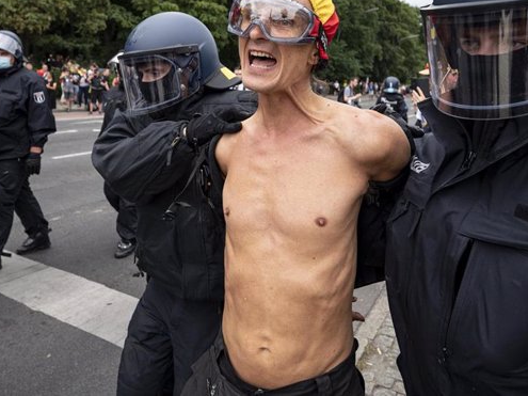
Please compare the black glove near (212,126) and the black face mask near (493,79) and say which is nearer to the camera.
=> black face mask
